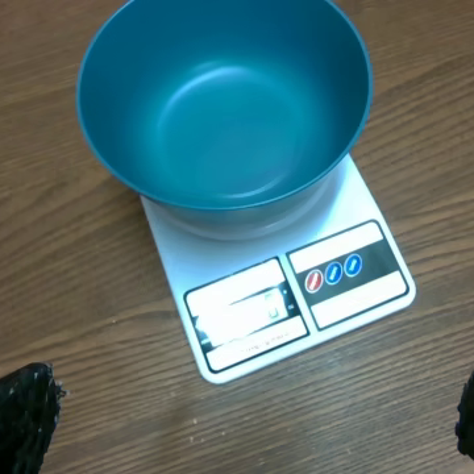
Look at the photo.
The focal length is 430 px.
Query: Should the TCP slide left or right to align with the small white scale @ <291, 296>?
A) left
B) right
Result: B) right
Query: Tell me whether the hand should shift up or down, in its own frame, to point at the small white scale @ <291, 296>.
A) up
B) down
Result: B) down
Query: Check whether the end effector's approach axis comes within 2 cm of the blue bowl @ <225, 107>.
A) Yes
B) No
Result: B) No
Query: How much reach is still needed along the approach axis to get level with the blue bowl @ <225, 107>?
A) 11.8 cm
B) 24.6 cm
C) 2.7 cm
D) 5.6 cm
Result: B) 24.6 cm
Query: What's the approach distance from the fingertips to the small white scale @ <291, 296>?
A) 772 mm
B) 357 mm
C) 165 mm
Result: C) 165 mm
